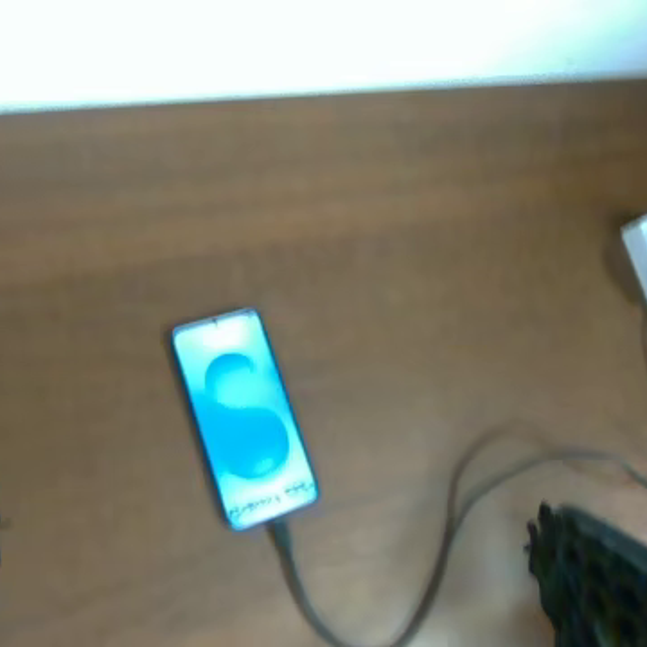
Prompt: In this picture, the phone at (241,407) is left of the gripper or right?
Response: left

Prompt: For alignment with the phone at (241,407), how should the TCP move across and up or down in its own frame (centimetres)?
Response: left: 2.7 and down: 18.5

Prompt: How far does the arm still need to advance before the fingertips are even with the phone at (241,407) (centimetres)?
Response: 30.8

